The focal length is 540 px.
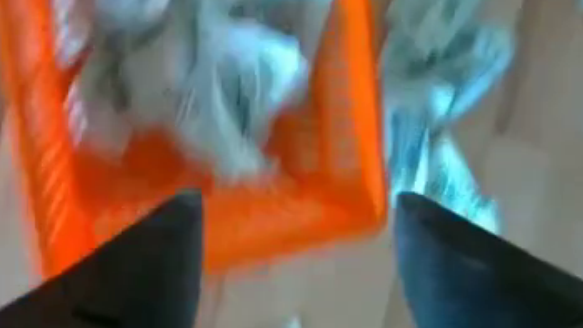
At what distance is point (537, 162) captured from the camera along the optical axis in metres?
0.30

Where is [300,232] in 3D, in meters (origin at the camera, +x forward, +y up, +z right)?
(0.185, -0.023, 0.003)

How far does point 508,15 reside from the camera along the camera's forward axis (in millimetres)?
275

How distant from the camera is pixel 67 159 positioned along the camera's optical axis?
188mm

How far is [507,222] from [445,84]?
0.09 m

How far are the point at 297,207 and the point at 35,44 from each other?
10.5 centimetres

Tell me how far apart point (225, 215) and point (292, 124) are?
0.05 m

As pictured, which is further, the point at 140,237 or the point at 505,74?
the point at 505,74

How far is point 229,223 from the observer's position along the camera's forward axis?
0.19 meters

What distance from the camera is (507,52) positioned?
254 mm

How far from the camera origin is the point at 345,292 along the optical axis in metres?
0.26

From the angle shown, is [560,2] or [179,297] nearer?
[179,297]

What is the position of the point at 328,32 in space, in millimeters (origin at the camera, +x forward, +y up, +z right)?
(191, 47, 13)

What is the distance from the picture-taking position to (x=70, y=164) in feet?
0.62

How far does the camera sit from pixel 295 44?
19.0cm

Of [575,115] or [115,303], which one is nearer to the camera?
[115,303]

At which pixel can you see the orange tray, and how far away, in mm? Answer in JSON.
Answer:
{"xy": [305, 198], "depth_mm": 207}

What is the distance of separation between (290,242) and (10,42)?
0.340 feet
